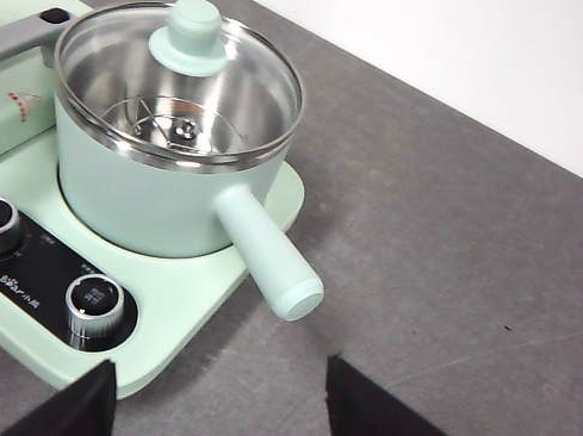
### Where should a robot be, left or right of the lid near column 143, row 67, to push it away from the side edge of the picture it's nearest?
left

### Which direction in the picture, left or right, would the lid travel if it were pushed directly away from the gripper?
left

